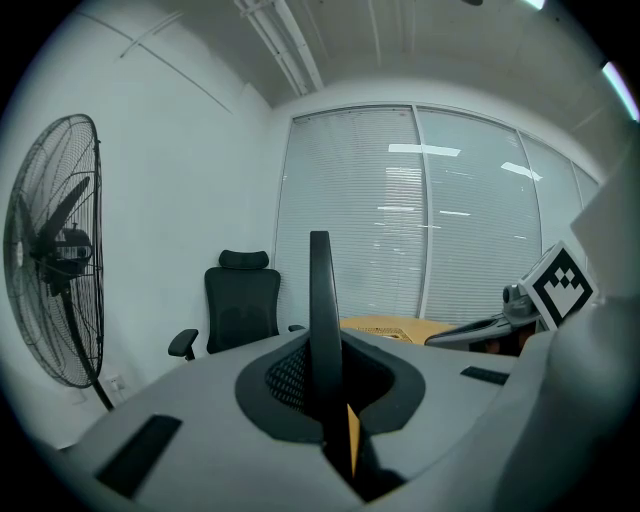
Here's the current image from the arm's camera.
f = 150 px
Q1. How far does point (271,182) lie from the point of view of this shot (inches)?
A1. 43.7 in

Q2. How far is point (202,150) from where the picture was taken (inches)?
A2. 26.7 in

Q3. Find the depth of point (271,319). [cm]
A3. 91.1 cm

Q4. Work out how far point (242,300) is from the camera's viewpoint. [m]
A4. 0.874 m

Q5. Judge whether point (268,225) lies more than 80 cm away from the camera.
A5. Yep

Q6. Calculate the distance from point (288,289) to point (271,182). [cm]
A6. 85.2 cm

